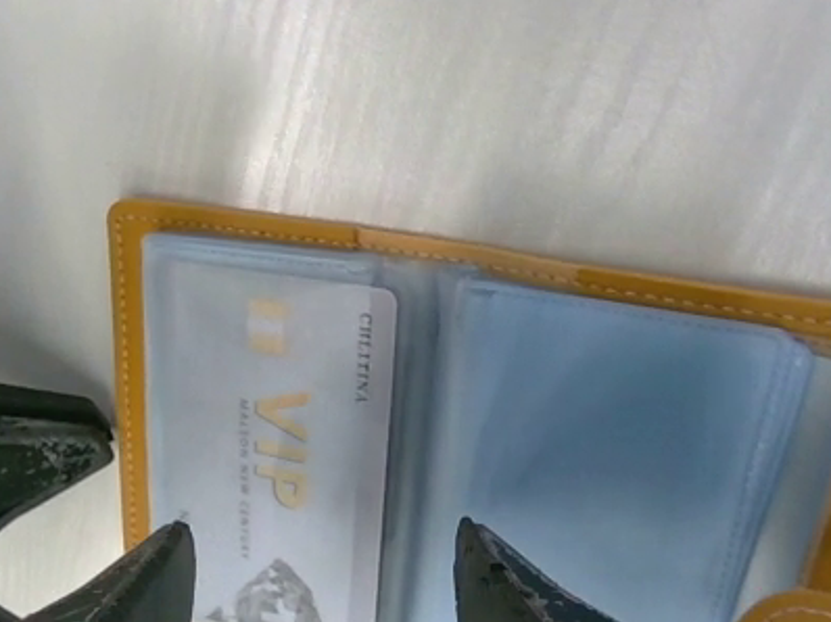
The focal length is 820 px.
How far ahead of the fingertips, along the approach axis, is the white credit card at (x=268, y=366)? 4.5 centimeters
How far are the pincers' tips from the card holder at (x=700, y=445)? 6.8 centimeters
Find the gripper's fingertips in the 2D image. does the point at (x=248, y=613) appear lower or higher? lower
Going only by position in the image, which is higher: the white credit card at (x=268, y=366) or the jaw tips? the white credit card at (x=268, y=366)
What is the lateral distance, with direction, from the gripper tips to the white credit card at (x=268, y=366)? 1.3 centimeters left
